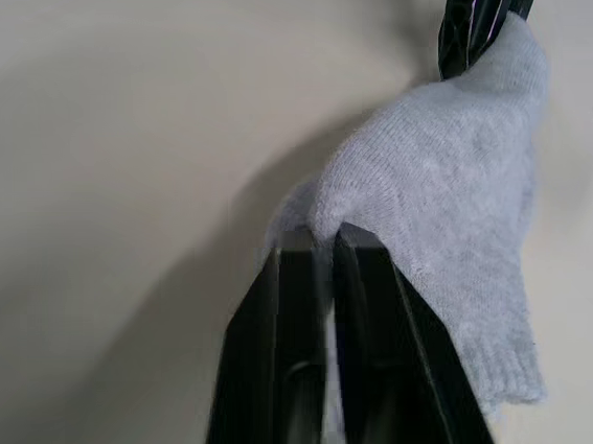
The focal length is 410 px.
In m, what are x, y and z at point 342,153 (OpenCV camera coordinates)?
(0.012, -0.019, 0.112)

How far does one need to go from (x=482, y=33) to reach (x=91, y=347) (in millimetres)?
188

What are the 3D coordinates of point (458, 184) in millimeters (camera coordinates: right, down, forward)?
(50, -12, 128)

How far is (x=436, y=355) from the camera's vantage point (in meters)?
0.06

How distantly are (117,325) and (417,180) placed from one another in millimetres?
88

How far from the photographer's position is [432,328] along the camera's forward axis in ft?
0.22

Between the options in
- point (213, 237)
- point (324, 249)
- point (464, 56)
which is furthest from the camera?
point (464, 56)

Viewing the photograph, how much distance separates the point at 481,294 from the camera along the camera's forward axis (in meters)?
0.12

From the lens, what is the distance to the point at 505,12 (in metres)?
0.18

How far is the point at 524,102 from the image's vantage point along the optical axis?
15.9 cm

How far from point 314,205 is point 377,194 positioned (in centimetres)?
1.8

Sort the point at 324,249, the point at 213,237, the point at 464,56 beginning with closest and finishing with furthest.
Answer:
1. the point at 324,249
2. the point at 213,237
3. the point at 464,56

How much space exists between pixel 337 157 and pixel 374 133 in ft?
0.05

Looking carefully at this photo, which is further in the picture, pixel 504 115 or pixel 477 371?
pixel 504 115

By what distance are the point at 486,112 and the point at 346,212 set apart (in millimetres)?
80

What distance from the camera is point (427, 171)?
0.391 ft

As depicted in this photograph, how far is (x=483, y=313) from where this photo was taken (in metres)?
0.12

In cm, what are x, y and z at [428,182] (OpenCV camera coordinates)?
(3.8, -1.2, 11.9)

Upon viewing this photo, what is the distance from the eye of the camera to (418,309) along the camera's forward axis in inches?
2.76

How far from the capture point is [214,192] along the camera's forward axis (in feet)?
0.41

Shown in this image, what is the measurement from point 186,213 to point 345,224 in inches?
2.17

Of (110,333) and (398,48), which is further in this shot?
(398,48)

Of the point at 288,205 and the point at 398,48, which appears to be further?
the point at 398,48
